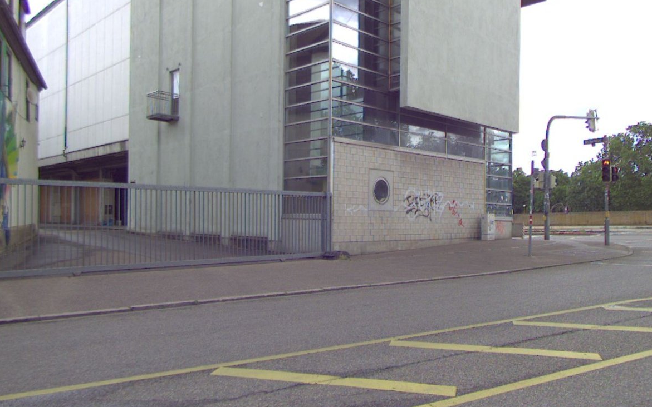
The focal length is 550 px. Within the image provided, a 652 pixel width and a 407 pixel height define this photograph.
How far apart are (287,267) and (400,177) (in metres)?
8.04

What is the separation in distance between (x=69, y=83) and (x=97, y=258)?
91.9 ft

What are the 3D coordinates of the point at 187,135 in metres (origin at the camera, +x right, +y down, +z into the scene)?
(-5.89, -2.77, 23.44)

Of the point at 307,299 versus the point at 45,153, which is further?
the point at 45,153

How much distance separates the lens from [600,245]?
19.1 m

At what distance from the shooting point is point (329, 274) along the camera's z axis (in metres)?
12.4

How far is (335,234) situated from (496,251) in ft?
17.0

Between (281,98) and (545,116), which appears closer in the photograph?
(281,98)

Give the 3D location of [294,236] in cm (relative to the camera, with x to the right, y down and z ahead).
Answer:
(-106, 106, 1852)

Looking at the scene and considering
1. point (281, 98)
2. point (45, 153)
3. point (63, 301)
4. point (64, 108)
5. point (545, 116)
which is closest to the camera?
point (63, 301)

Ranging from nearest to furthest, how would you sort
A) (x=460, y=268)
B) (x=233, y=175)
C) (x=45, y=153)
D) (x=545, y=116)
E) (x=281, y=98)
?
(x=460, y=268) → (x=281, y=98) → (x=233, y=175) → (x=545, y=116) → (x=45, y=153)

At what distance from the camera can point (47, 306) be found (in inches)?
335

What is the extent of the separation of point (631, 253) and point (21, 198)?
21.2 m

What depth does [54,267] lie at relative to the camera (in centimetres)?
1168

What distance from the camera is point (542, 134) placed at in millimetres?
26320

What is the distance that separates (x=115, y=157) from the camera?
37.7 metres

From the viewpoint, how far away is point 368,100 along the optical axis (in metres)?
20.3

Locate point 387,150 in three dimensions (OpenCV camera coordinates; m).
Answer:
(2.23, -1.81, 19.64)

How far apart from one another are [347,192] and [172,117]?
1053cm

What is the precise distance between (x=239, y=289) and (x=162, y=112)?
15691 millimetres

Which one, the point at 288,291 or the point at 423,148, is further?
the point at 423,148

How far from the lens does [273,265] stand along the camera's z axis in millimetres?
13731

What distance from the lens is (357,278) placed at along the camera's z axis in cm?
1184
